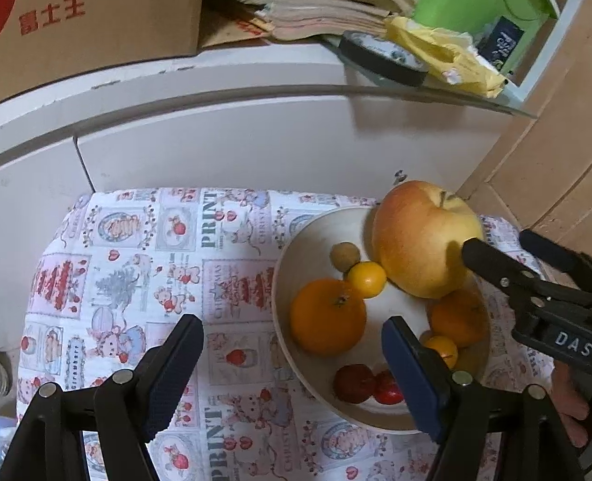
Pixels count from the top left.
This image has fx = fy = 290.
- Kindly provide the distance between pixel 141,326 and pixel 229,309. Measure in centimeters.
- 6.4 centimeters.
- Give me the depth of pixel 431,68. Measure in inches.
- 9.3 inches.
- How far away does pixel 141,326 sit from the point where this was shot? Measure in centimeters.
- 17.0 centimeters.
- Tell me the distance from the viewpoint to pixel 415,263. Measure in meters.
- 0.191 meters.
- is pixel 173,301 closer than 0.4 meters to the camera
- Yes.
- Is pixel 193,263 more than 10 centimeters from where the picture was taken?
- Yes.
